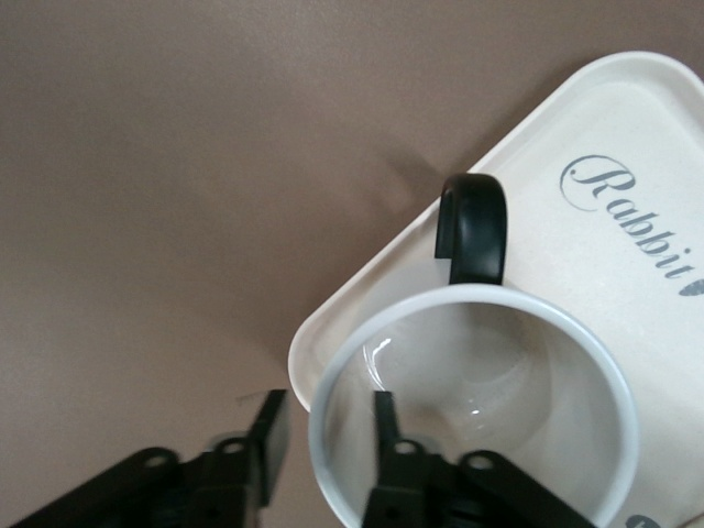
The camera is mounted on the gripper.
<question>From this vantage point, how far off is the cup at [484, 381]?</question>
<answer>Maybe 20.7 centimetres.</answer>
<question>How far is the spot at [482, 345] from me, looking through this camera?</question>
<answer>Approximately 20.3 centimetres.</answer>
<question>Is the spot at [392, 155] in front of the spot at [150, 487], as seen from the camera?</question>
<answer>no</answer>
